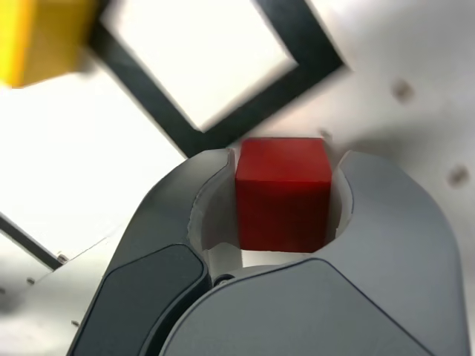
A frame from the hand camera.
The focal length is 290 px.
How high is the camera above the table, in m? 0.145 m
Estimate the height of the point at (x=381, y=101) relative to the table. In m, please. 0.000 m
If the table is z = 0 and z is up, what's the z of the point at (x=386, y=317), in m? 0.109 m
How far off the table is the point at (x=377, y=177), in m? 0.063 m
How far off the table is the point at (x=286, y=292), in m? 0.106 m
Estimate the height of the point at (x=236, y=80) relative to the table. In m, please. 0.000 m
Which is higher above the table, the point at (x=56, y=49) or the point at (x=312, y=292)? The point at (x=312, y=292)
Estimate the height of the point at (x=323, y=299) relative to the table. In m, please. 0.107 m
